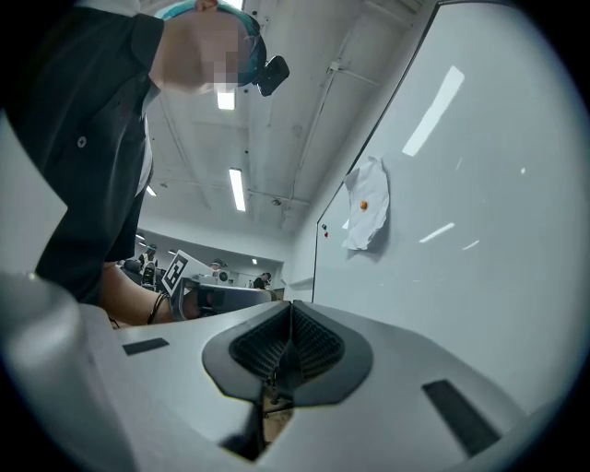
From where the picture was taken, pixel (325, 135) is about 167 centimeters away.
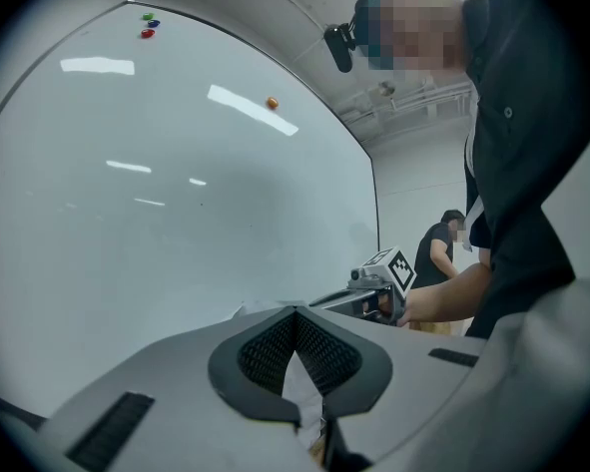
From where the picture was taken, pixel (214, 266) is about 19 centimeters away.
